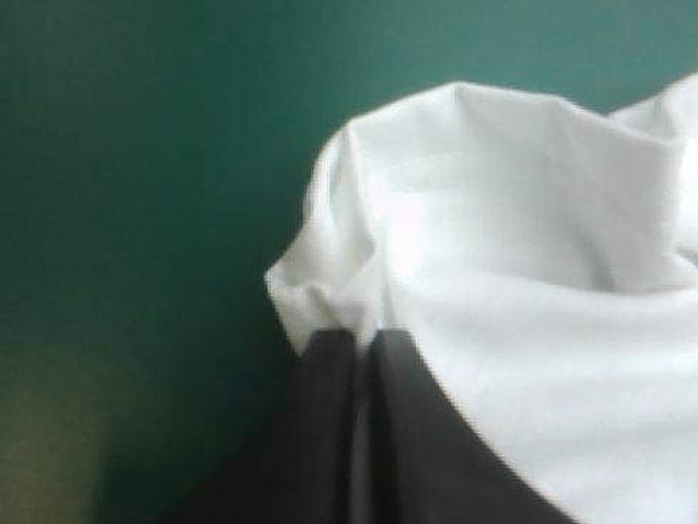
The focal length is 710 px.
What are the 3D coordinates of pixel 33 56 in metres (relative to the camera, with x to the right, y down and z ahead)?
(-0.069, -0.045, 0.156)

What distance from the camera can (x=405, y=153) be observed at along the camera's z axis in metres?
0.147

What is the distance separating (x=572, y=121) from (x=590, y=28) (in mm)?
27

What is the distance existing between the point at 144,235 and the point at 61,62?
0.143 ft

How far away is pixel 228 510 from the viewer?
71mm

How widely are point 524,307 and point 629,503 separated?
40 millimetres

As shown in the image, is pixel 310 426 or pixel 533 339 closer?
pixel 310 426

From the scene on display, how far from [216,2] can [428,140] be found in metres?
0.058

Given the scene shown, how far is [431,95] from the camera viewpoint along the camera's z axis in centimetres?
14.7

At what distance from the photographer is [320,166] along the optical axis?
0.146 meters

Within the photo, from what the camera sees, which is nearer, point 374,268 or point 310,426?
point 310,426

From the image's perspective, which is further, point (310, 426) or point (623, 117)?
point (623, 117)

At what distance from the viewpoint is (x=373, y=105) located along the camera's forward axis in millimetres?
153

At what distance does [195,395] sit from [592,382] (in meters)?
0.078

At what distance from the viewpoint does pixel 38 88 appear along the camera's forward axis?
155mm

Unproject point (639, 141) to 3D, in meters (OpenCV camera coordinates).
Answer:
(0.059, -0.024, 0.142)

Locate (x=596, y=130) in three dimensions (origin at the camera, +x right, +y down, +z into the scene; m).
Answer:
(0.051, -0.027, 0.143)

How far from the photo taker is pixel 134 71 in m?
0.155

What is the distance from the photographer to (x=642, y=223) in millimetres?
142

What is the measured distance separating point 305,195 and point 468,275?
3.8 cm

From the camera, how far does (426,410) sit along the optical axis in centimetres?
9.1
